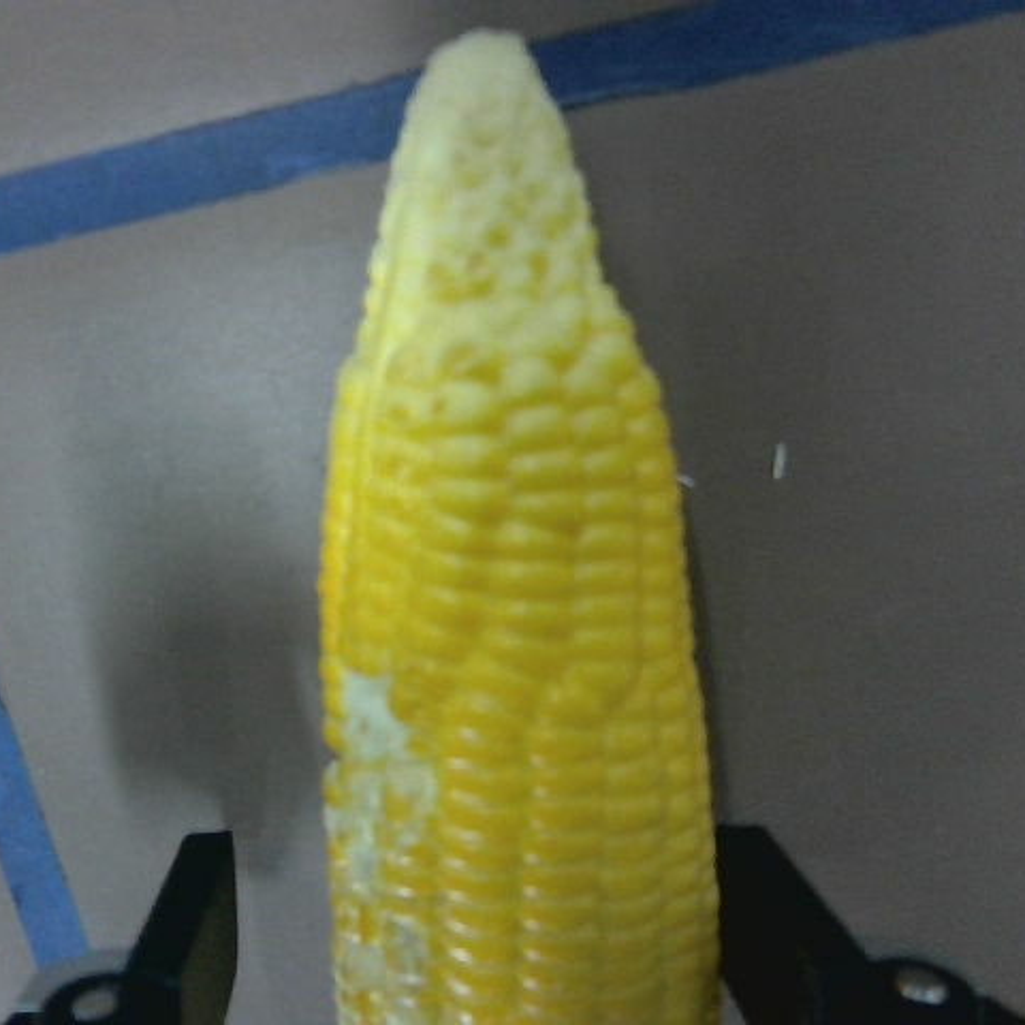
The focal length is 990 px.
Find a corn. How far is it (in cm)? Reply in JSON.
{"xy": [522, 831], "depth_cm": 10.7}
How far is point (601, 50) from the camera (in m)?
0.13
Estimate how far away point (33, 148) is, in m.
0.13
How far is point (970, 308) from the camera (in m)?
0.13
